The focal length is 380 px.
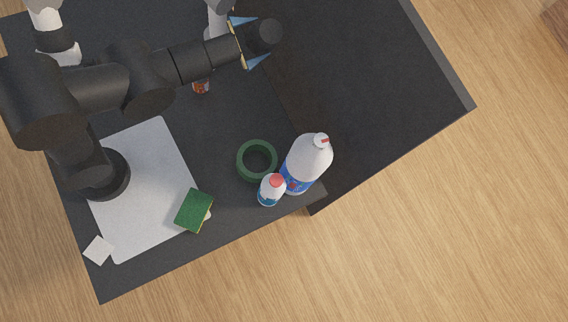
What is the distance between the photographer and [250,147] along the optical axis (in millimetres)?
969

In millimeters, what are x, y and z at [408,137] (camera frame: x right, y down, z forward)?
(244, -47, 736)

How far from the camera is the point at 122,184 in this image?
2.935ft

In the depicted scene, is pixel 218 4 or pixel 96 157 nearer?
pixel 96 157

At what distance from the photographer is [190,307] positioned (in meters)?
1.475

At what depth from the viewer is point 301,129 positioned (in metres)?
1.292

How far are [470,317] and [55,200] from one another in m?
1.801

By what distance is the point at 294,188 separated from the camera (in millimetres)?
906

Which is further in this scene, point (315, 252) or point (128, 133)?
point (315, 252)

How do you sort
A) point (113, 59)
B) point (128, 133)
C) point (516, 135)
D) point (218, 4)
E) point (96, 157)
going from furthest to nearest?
point (516, 135) > point (128, 133) > point (218, 4) > point (96, 157) > point (113, 59)

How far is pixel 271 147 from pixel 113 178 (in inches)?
15.19

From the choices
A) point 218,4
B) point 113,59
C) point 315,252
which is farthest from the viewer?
point 315,252

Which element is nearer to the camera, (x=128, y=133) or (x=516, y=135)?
(x=128, y=133)

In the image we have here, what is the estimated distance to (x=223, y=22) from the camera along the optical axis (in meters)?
0.966

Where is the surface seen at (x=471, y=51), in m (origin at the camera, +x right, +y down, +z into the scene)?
(1.012, -0.590, 2.027)

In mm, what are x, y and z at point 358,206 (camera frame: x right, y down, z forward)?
(336, 203, 1690)

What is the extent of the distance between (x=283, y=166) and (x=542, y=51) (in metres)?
1.988

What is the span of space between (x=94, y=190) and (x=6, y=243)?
0.877 meters

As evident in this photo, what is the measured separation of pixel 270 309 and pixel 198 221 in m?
0.774

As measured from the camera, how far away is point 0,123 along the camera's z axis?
156.8 cm

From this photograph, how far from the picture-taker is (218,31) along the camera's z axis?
3.252 ft

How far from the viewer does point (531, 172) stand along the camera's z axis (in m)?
1.869

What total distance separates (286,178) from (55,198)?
1.128 meters
